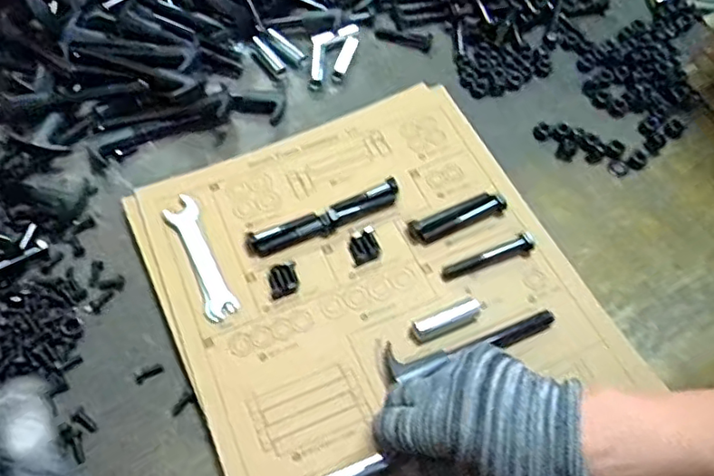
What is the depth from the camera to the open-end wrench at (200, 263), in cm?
46.6
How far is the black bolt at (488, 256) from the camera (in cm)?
46.3
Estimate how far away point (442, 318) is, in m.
0.432
